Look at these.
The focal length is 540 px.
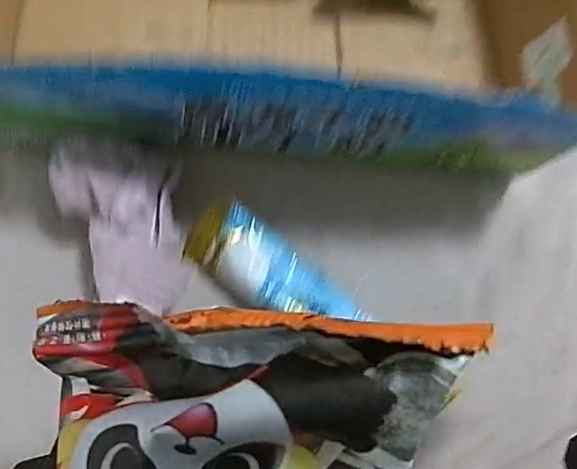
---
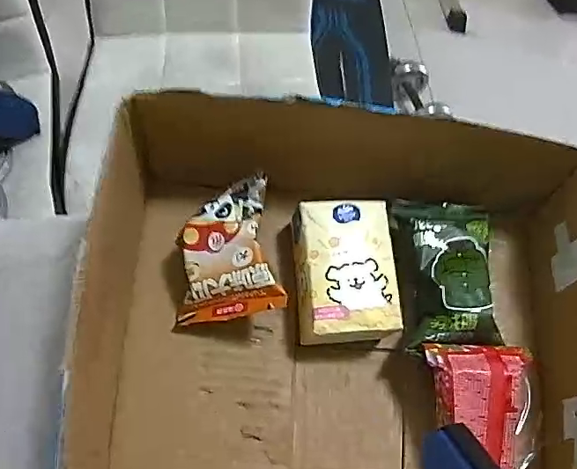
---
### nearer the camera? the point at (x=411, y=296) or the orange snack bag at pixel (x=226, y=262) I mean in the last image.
orange snack bag at pixel (x=226, y=262)

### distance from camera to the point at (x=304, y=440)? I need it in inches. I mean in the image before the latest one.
2.8

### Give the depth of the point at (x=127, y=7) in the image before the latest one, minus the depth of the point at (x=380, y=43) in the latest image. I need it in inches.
-41.1

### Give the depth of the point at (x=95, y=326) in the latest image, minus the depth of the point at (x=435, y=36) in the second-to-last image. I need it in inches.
-2.3

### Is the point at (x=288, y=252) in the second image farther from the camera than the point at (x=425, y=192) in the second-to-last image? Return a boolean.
true

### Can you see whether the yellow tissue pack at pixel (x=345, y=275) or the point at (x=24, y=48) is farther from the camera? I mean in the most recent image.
point at (x=24, y=48)

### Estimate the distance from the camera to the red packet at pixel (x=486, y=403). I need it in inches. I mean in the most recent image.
12.6

